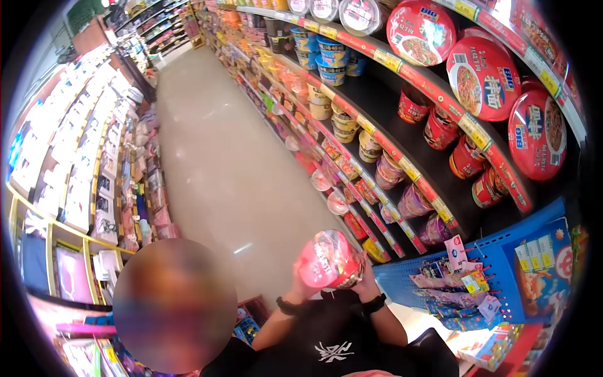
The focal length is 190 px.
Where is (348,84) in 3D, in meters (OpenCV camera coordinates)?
(0.227, -0.469, 0.795)

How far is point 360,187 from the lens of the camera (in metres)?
1.003

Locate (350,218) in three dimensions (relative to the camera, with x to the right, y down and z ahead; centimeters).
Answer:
(35.9, 23.9, 132.2)

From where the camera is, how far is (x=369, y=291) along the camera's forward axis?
16.67 inches

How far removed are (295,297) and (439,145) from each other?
0.648 metres

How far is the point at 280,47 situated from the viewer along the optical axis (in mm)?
810

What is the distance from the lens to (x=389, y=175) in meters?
0.689

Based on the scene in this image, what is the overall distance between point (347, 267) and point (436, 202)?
0.375 meters

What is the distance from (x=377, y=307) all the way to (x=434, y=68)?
0.609 m

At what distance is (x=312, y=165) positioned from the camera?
1427mm

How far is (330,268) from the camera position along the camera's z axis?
0.357m

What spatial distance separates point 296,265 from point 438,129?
57.5 centimetres

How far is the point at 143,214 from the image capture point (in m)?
1.286

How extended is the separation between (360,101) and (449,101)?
0.592 metres

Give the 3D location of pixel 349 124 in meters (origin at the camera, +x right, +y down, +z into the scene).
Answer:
(0.218, -0.261, 0.790)

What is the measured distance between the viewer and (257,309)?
107.9 cm

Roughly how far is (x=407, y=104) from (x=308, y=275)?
608 mm

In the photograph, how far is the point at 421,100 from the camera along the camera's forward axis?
1.690ft
